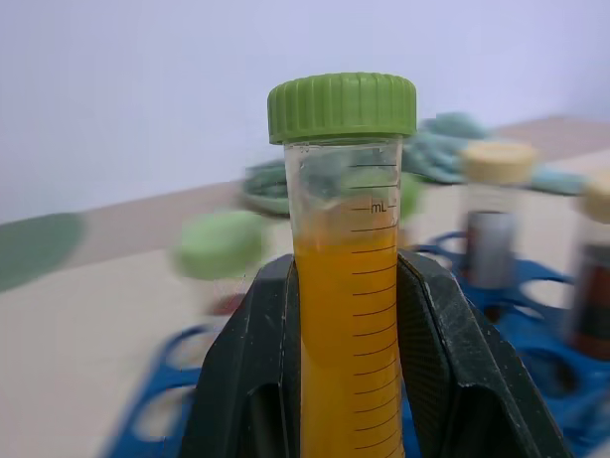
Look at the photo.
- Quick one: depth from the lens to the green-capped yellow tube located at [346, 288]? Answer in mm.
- Approximately 85 millimeters
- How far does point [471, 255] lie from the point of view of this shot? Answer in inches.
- Approximately 8.4 inches
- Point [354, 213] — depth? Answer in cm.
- Approximately 8.1 centimeters
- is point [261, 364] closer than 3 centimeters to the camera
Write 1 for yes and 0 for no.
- 0
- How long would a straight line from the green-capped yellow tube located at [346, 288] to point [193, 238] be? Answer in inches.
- Approximately 2.7 inches
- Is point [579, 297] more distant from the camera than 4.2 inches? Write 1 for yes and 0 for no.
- 1
